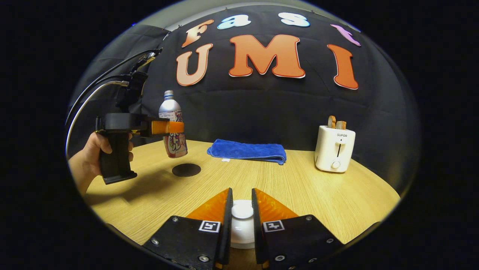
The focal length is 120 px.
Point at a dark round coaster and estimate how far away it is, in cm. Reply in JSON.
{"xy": [186, 170], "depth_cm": 34.6}
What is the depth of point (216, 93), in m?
0.567
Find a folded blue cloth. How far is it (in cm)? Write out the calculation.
Position in the image: (247, 151)
Edge pixels: (208, 148), (286, 155)
Size in the image = sqrt((286 - 208)^2 + (155 - 148)^2) = 78 px
Actual size ≈ 32.9 cm
Depth = focal length * actual size / size in the image = 120 * 32.9 / 78 = 50.6 cm
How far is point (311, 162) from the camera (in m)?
0.403
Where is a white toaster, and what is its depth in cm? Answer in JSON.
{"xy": [335, 148], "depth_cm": 28.3}
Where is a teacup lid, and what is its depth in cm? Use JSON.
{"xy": [242, 219], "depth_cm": 9.0}
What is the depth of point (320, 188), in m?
0.232
